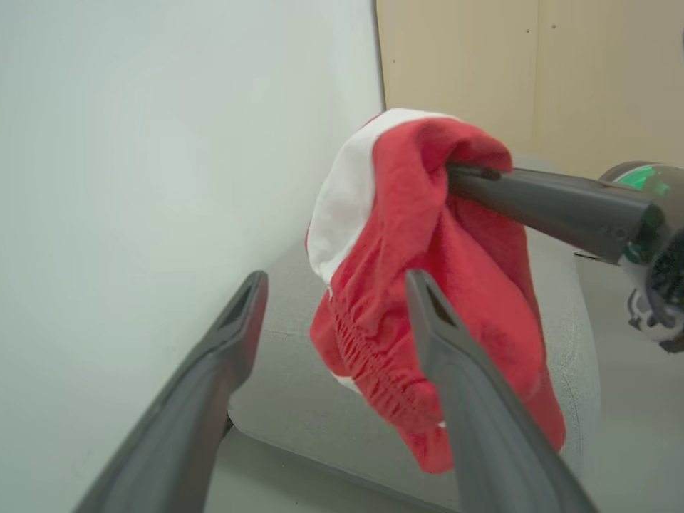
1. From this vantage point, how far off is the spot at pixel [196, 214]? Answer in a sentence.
The z-distance from the camera to the spot at pixel [196, 214] is 24.4 inches.
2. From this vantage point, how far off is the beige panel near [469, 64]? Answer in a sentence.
The z-distance from the camera to the beige panel near [469, 64] is 45.7 inches.
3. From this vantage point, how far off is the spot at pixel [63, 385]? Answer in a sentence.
The z-distance from the camera to the spot at pixel [63, 385] is 16.5 inches.
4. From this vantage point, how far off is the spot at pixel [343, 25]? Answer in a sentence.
The z-distance from the camera to the spot at pixel [343, 25] is 41.6 inches.
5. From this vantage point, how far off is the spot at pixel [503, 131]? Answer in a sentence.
The z-distance from the camera to the spot at pixel [503, 131] is 48.3 inches.
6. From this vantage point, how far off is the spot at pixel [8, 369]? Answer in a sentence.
The z-distance from the camera to the spot at pixel [8, 369] is 14.4 inches.
